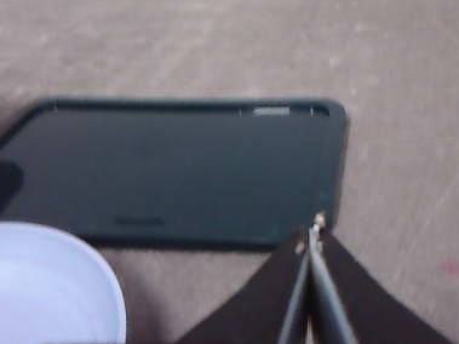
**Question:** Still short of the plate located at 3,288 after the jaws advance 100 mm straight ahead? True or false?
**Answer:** true

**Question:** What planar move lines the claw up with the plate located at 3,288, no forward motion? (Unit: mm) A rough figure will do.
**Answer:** 166 mm left and 112 mm down.

